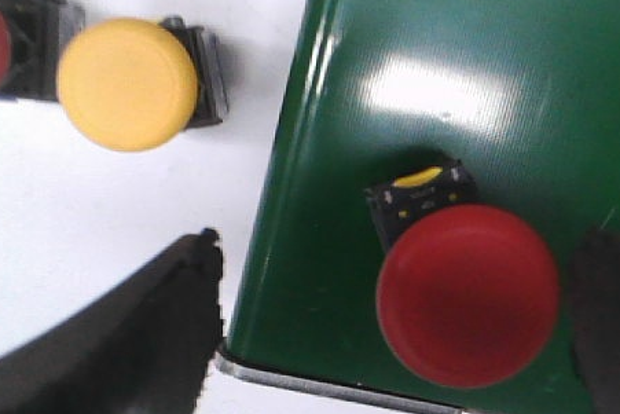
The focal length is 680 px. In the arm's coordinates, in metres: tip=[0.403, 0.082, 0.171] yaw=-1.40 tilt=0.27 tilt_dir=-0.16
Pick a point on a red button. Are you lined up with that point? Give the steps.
Red button: pixel (468, 285)
Going straight down, the gripper lands at: (367, 214)
Error right in the picture ≈ 0.021 m
Error up in the picture ≈ -0.008 m
Picture right, in the arm's axes = (cos(yaw), sin(yaw)) = (cos(-1.40), sin(-1.40)) = (0.170, -0.985)
Picture up, in the arm's axes = (-sin(yaw), cos(yaw)) = (0.985, 0.170)
Move = error right × picture right + error up × picture up = 0.021 × (0.170, -0.985) + (-0.008) × (0.985, 0.170) = (-0.004, -0.022) m
Target = tip + move = (0.403, 0.082) + (-0.004, -0.022) = (0.399, 0.060) m
Length of the move = √((-0.004)² + (-0.022)²) = 0.022 m
Lined up (within 0.02 m)? 0.022 ≥ 0.02, so no
